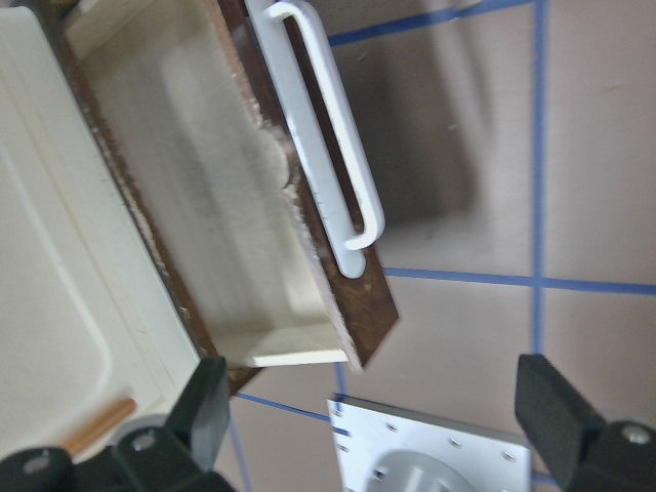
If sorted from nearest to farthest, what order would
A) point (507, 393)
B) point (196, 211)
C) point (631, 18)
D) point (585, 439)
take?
point (585, 439)
point (631, 18)
point (196, 211)
point (507, 393)

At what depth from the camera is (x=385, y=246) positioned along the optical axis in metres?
0.508

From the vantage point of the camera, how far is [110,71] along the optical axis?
399mm

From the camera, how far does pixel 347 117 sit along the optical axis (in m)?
0.309

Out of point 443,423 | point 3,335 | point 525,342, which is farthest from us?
point 443,423

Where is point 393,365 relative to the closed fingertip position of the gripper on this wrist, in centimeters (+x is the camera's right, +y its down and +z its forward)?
(5.6, 10.6, 41.3)

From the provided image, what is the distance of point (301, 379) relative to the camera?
2.180ft

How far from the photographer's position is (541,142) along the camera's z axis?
0.392 meters

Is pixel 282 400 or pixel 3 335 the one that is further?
pixel 282 400

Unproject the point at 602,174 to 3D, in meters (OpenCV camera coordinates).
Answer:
(0.211, -0.055, 0.380)

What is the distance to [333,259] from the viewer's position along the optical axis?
325 millimetres

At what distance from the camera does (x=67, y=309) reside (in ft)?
1.026

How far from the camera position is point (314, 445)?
0.706 m

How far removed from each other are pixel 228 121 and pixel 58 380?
21.5cm

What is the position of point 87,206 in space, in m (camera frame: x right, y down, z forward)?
(-0.173, -0.026, 0.333)

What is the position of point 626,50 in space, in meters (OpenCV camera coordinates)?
(0.206, -0.137, 0.339)

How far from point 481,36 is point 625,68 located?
0.353 ft

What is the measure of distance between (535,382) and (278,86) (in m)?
0.237

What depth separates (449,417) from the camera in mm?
561

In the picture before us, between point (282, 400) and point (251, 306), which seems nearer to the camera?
point (251, 306)

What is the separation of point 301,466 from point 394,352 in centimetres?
30.8

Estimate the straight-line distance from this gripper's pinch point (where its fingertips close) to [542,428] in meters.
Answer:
0.055

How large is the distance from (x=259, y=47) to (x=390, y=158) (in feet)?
0.652

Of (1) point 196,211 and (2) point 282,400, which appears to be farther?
(2) point 282,400

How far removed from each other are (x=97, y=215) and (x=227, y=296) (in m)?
0.144

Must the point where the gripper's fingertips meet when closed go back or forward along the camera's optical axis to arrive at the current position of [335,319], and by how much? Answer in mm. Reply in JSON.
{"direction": "forward", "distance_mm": 169}

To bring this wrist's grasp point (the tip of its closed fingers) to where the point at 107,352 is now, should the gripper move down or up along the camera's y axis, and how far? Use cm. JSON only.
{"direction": "down", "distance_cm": 3.6}
